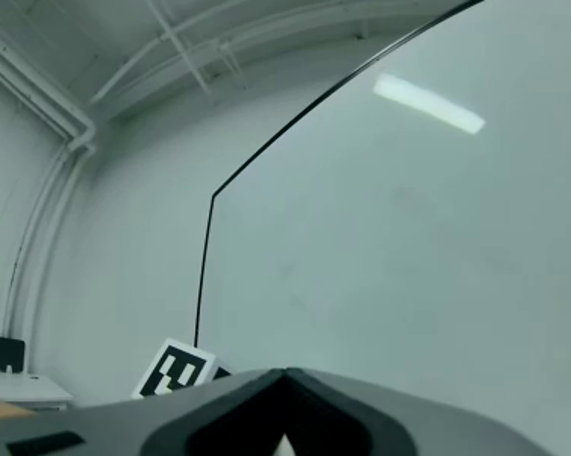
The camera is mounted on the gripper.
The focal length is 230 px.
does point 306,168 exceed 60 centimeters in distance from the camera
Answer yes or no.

No.

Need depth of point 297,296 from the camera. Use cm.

That's 32.7 centimeters.

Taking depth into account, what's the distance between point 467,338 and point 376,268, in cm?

I get 11.9 centimeters.

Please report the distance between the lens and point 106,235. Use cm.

Its depth is about 142.8 centimeters.

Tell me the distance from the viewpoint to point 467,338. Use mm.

153 millimeters from the camera.

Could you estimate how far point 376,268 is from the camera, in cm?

It's about 24.8 centimeters away.

